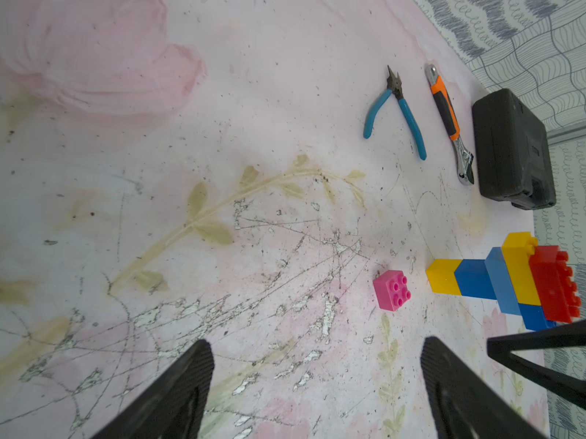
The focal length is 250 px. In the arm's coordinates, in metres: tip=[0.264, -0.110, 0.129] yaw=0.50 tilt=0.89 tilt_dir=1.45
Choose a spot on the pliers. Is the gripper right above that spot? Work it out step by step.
Pliers: pixel (411, 123)
Spot straight below the gripper: (228, 313)
Error right in the image: about 0.236 m
Error up in the image: about 0.223 m
Image right, in the arm's axes = (cos(yaw), sin(yaw)) = (cos(0.50), sin(0.50)) = (0.878, 0.479)
Image up, in the arm's axes = (-sin(yaw), cos(yaw)) = (-0.479, 0.878)
Move = error right * image right + error up * image up = 0.236 * (0.878, 0.479) + 0.223 * (-0.479, 0.878) = (0.100, 0.309) m
New position = tip + move = (0.264, -0.110) + (0.100, 0.309) = (0.364, 0.199) m
Distance to move = sqrt(0.100^2 + 0.309^2) = 0.325 m
Lined up (within 0.02 m)? 0.325 >= 0.02, so no
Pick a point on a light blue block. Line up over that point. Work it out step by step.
Light blue block: pixel (504, 281)
Spot straight below the gripper: (228, 313)
Error right in the image: about 0.265 m
Error up in the image: about 0.018 m
Image right, in the arm's axes = (cos(yaw), sin(yaw)) = (cos(0.50), sin(0.50)) = (0.878, 0.479)
Image up, in the arm's axes = (-sin(yaw), cos(yaw)) = (-0.479, 0.878)
Move = error right * image right + error up * image up = 0.265 * (0.878, 0.479) + 0.018 * (-0.479, 0.878) = (0.224, 0.143) m
New position = tip + move = (0.264, -0.110) + (0.224, 0.143) = (0.488, 0.033) m
Distance to move = sqrt(0.224^2 + 0.143^2) = 0.266 m
Lined up already (within 0.02 m)? 0.266 >= 0.02, so no
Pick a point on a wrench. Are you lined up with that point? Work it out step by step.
Wrench: pixel (449, 122)
Spot straight below the gripper: (228, 313)
Error right in the image: about 0.338 m
Error up in the image: about 0.258 m
Image right, in the arm's axes = (cos(yaw), sin(yaw)) = (cos(0.50), sin(0.50)) = (0.878, 0.479)
Image up, in the arm's axes = (-sin(yaw), cos(yaw)) = (-0.479, 0.878)
Move = error right * image right + error up * image up = 0.338 * (0.878, 0.479) + 0.258 * (-0.479, 0.878) = (0.173, 0.388) m
New position = tip + move = (0.264, -0.110) + (0.173, 0.388) = (0.437, 0.278) m
Distance to move = sqrt(0.173^2 + 0.388^2) = 0.425 m
Lined up (within 0.02 m)? 0.425 >= 0.02, so no
